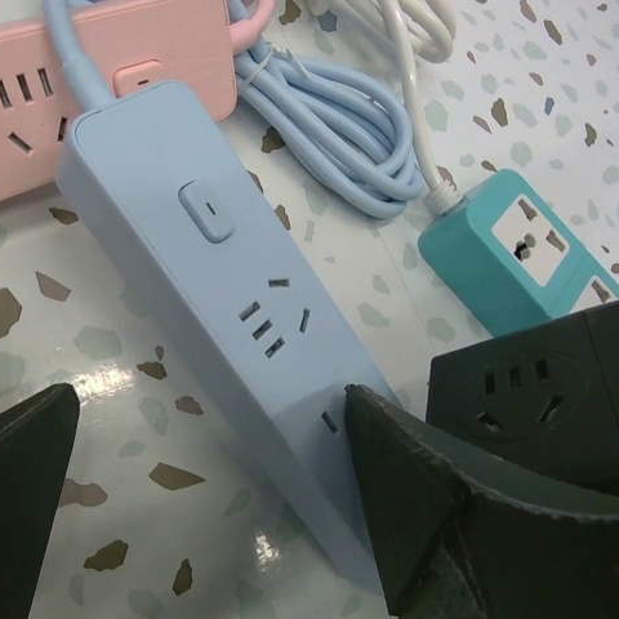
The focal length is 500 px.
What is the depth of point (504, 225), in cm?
21.5
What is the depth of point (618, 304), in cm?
12.4
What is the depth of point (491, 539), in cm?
6.7
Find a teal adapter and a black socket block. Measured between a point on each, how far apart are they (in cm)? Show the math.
Teal adapter: at (503, 250), depth ≈ 21.0 cm
Black socket block: at (546, 396), depth ≈ 11.6 cm
Gap across the image ≈ 6.1 cm
Depth gap = 21.0 − 11.6 = 9.4 cm
Distance = √(gap across the image² + depth gap²) = √(6.1² + 9.4²) = 11.2 cm
